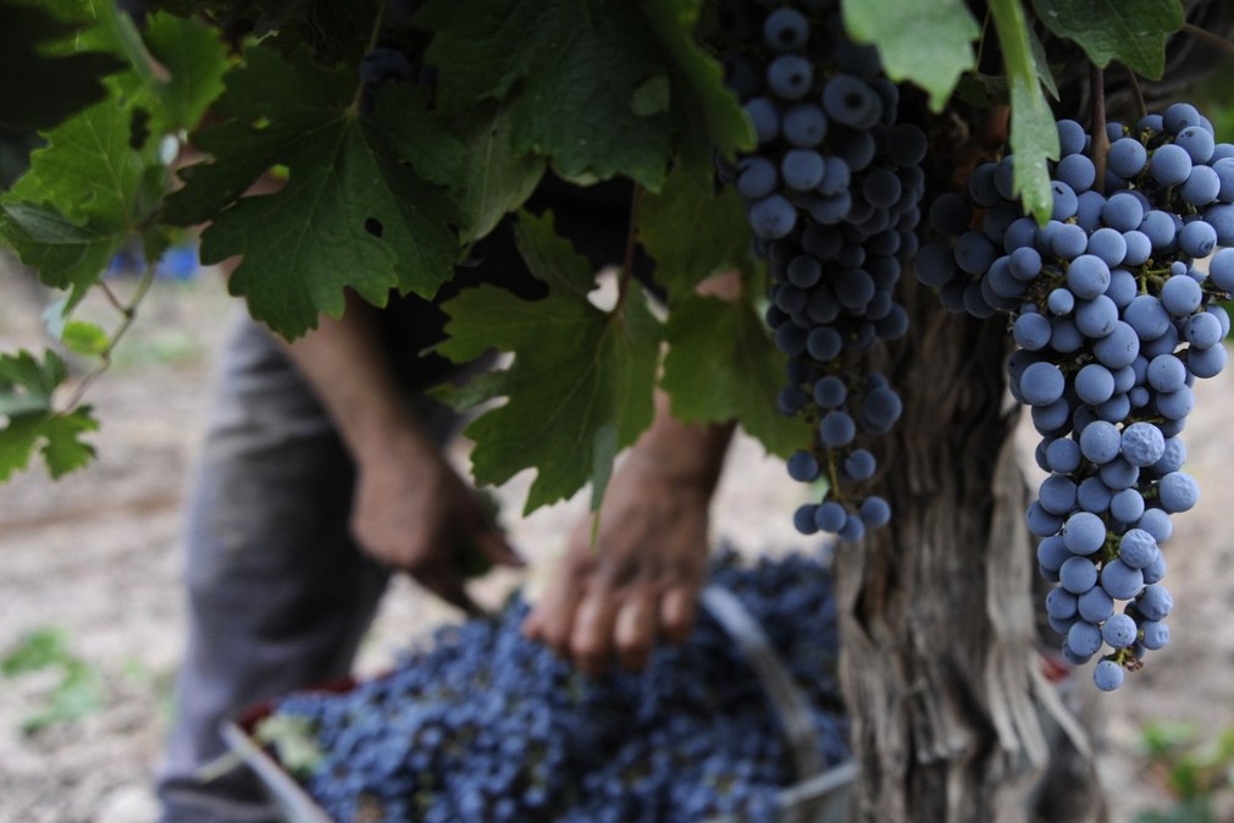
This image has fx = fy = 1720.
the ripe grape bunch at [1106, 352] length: 17.2 cm
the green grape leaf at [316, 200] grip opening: 9.5 cm
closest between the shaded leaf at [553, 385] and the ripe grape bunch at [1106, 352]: the ripe grape bunch
